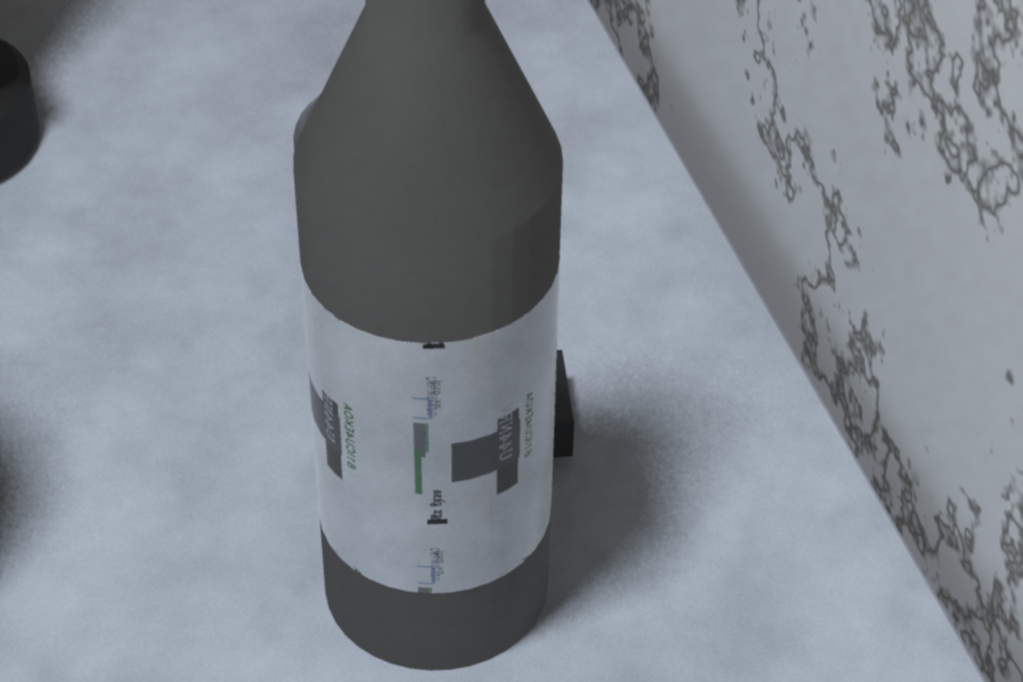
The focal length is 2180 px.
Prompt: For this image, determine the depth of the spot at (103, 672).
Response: 71.5 cm

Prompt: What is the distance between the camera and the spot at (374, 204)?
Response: 58.6 cm

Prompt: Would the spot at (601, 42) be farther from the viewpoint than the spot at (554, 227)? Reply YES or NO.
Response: YES

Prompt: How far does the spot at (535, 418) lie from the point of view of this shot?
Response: 65.7 cm

